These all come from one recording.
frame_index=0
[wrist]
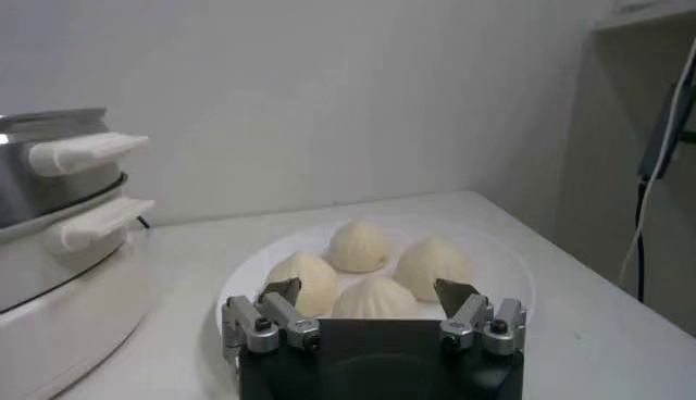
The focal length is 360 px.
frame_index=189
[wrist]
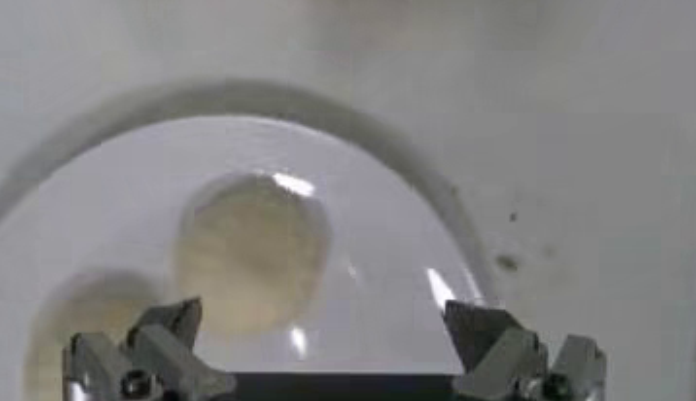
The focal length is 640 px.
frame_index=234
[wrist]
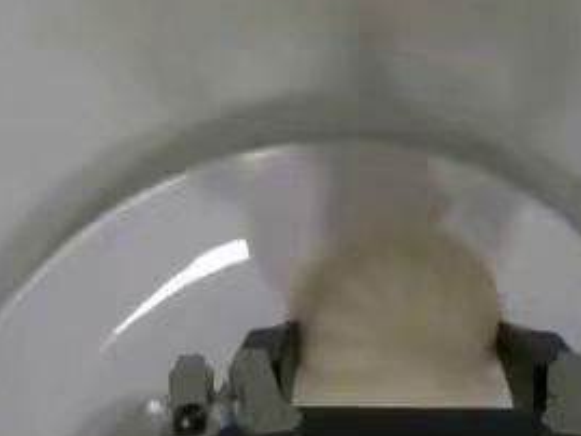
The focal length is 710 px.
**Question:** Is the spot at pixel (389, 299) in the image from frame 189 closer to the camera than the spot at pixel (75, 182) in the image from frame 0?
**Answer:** Nope.

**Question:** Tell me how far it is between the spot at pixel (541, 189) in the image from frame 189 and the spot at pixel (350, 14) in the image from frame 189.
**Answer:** Approximately 6.2 inches.

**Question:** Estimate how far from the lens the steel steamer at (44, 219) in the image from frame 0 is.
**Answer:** Approximately 10.2 inches.

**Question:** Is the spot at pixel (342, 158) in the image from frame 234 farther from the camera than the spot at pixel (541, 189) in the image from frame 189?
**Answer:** Nope.

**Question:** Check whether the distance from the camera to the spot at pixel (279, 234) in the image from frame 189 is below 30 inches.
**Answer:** Yep.

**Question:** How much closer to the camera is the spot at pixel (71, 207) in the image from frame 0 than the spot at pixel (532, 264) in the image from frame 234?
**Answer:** 2.7 inches.

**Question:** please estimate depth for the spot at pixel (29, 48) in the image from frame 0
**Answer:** Approximately 22.6 inches.

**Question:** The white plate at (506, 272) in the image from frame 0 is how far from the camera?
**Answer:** Approximately 15.7 inches.

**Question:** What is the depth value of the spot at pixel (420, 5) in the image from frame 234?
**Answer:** Approximately 13.5 inches.

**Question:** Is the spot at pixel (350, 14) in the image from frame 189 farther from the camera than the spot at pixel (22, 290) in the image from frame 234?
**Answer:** Yep.

